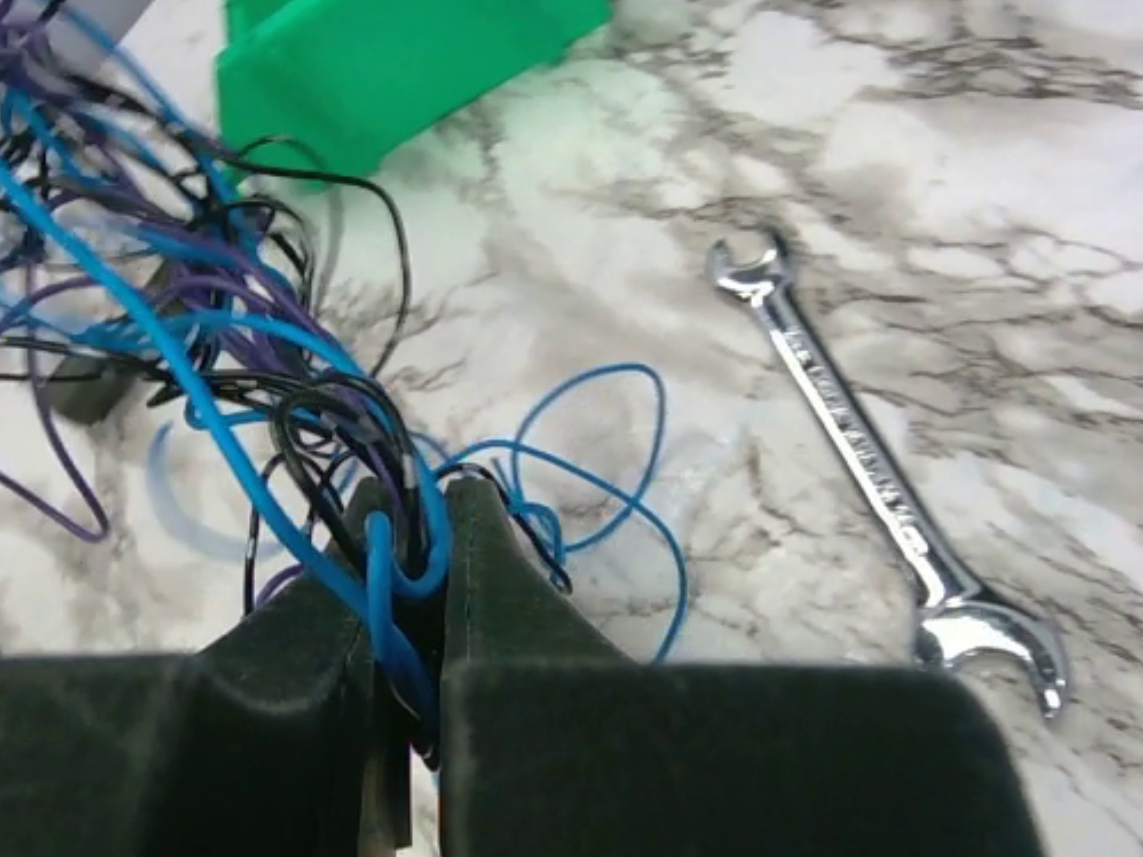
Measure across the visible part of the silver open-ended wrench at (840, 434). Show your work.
True size ~ 13.2 cm
Endpoints: (712, 251), (994, 655)
Size in the image = sqrt((994 - 712)**2 + (655 - 251)**2) = 493 px
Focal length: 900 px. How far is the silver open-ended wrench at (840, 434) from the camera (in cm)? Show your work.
Depth = focal length * true size / size in the image = 900 * 13.2 / 493 = 24.1 cm
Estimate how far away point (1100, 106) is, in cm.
23.5
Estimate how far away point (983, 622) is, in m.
0.195
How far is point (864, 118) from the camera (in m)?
0.270
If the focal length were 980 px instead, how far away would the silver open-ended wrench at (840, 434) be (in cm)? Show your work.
Depth = focal length * true size / size in the image = 980 * 13.2 / 493 = 26.2 cm
